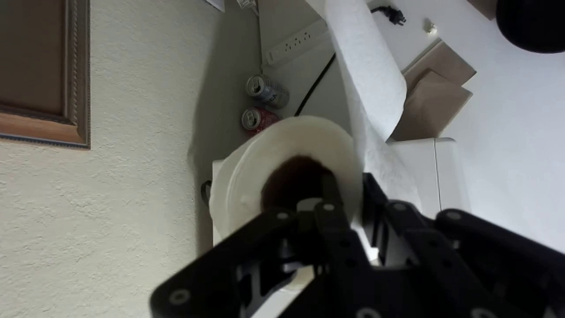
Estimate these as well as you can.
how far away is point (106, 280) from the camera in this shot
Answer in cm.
About 44.4 cm.
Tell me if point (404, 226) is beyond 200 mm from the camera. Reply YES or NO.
NO.
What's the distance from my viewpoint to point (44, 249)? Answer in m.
About 0.384 m.
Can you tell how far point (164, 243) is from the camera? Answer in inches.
About 21.3 in.
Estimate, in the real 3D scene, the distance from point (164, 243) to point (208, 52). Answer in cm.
About 41.1 cm.
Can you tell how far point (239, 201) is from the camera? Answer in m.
About 0.172 m.
